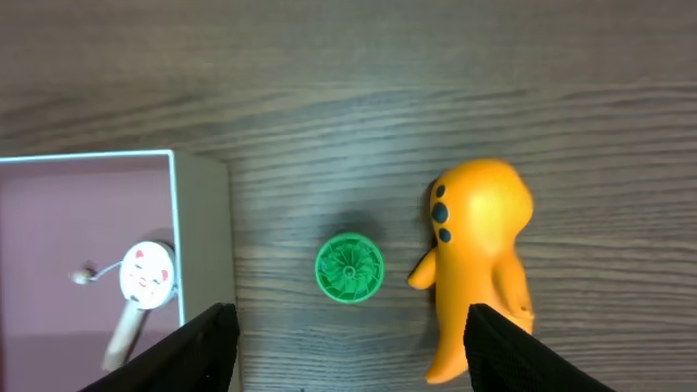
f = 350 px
(1) If I'm looking through this camera, how far away is the green disc (cm)? Answer in a sentence.
Solution: From where the picture was taken, the green disc is about 25.6 centimeters away.
(2) Grasp planning: width of the green disc (cm)? Answer in a sentence.
Solution: The physical width of the green disc comes out to 5.0 centimeters.
(3) Can you estimate how far the box @ (202, 207) is from the green disc @ (350, 268) (cm)? Answer in a sentence.
Solution: The direct distance between the green disc and the box works out to 11.0 centimeters.
